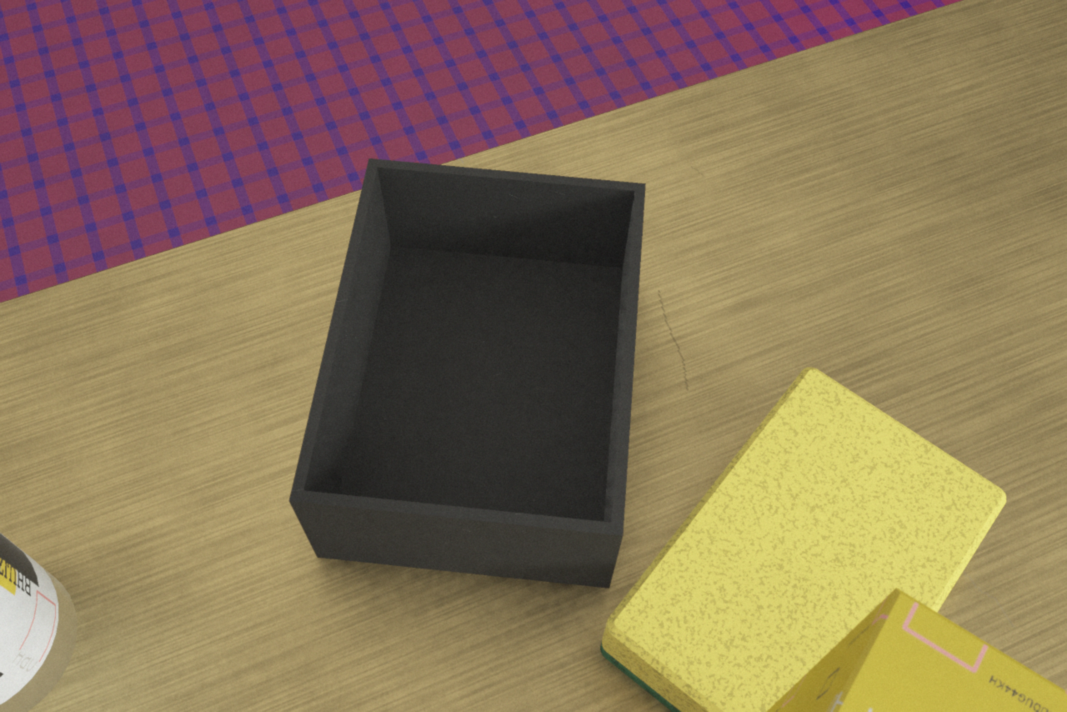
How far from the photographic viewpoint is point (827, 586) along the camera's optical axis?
0.29 m

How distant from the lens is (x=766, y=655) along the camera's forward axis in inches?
11.20

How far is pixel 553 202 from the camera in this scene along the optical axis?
34.9cm

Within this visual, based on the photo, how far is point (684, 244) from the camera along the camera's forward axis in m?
0.39

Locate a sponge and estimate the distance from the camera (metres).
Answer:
(797, 552), 0.299 metres

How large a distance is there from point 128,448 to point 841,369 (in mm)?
240

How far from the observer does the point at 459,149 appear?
1610 mm

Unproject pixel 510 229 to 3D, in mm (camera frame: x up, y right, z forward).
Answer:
(44, -8, 365)

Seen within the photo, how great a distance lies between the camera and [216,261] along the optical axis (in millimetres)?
380

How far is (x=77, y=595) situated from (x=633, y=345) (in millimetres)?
185

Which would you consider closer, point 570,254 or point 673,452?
point 673,452

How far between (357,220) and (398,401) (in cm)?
6.2

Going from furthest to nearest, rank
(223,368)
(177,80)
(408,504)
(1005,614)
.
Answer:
(177,80)
(223,368)
(1005,614)
(408,504)

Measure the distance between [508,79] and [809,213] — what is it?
53.27 inches

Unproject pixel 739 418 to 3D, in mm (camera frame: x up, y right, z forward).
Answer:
(-21, 69, 352)

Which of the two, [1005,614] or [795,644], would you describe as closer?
[795,644]

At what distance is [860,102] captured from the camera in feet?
1.39

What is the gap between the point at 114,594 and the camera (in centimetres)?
31.9
